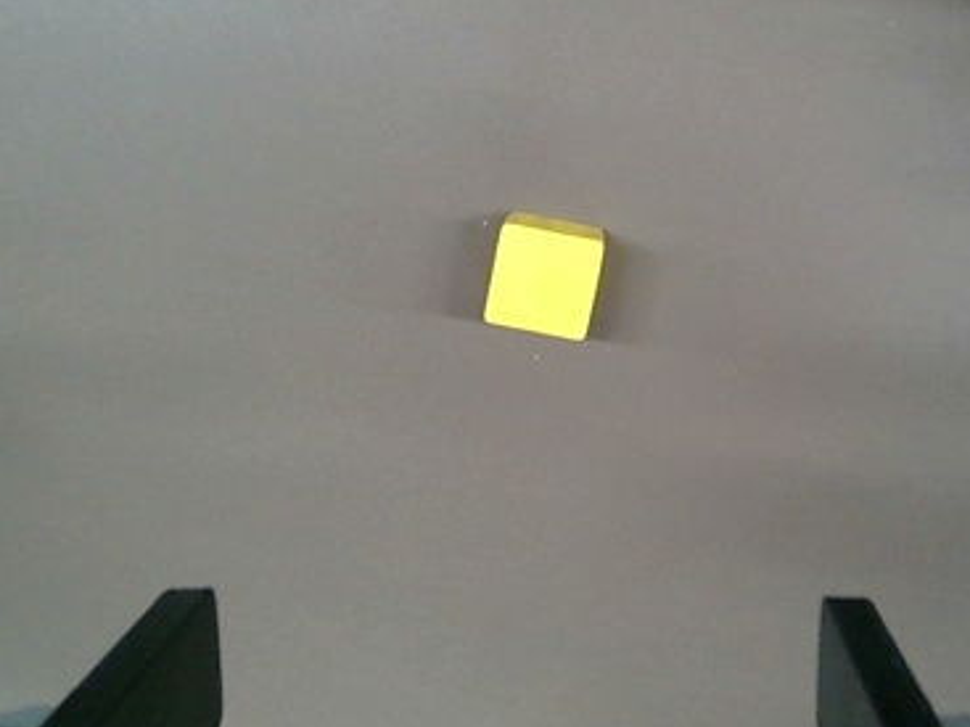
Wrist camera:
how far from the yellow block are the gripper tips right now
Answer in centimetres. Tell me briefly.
The yellow block sits 32.8 centimeters from the gripper's fingertips.

